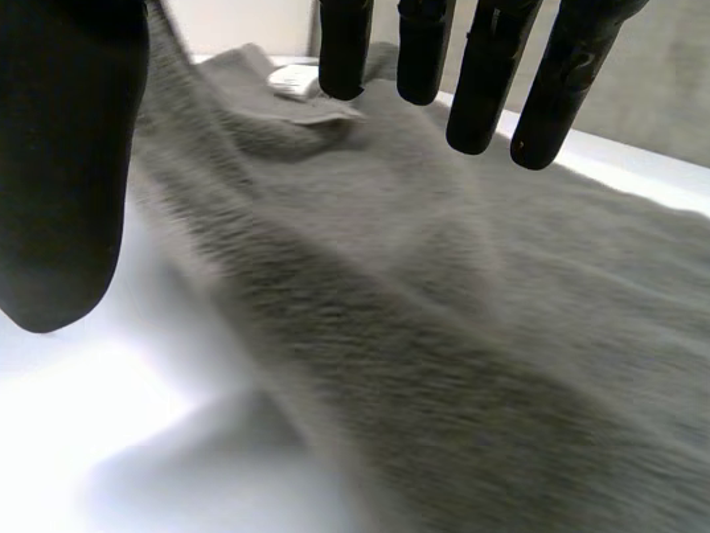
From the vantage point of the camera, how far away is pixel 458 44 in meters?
0.765

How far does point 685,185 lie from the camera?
542 mm

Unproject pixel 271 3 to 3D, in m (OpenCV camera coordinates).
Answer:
(-0.139, -0.439, 0.847)

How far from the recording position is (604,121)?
666mm

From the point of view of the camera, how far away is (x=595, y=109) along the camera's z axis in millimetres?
668

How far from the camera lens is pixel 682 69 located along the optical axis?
1.959 ft

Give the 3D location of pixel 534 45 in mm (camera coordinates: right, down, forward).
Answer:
(239, -294, 691)

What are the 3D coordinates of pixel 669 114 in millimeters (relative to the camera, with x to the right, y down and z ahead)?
(369, -179, 618)

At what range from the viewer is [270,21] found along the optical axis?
86.2 centimetres

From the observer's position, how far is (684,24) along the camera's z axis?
23.03 inches

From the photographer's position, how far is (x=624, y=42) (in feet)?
2.056

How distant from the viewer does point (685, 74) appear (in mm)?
597
